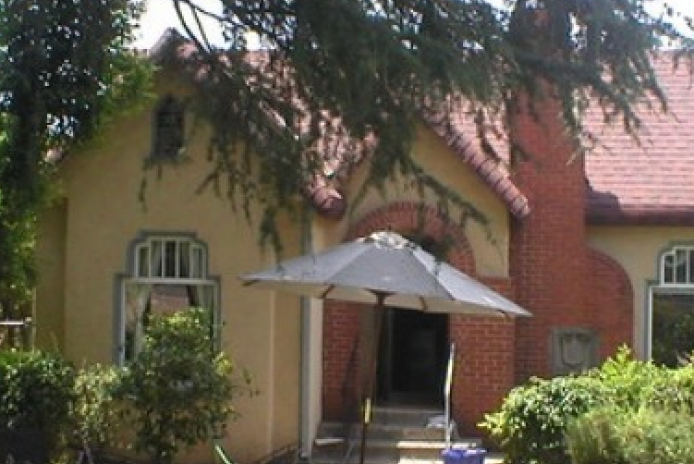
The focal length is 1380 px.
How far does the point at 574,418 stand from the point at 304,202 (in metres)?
5.89

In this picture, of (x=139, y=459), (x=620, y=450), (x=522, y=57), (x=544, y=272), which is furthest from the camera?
(x=544, y=272)

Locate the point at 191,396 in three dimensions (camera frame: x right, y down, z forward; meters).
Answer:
(-1.63, 1.73, 14.60)

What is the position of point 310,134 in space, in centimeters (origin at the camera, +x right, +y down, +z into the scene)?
(-27, -71, 1001)

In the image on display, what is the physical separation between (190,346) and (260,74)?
525 centimetres

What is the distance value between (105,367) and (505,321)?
5090mm

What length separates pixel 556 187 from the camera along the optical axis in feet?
61.9

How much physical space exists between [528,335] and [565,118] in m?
9.76

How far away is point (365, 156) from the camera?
9723 millimetres

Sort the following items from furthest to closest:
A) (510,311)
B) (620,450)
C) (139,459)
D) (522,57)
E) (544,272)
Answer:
(544,272) > (139,459) > (620,450) > (510,311) > (522,57)

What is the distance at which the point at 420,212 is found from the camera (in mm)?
9814

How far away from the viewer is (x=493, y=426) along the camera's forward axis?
15575mm

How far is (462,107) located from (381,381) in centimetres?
1004

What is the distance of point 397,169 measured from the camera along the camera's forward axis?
9544mm

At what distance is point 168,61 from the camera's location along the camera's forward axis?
1085 cm

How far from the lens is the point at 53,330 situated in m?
17.5

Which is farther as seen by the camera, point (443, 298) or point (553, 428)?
point (553, 428)

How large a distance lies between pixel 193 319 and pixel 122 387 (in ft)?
3.44

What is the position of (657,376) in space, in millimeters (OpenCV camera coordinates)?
(3539, 1649, 15622)

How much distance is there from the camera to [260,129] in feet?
33.4

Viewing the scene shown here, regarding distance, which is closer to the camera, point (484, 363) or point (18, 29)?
point (18, 29)

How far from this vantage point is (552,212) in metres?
18.8
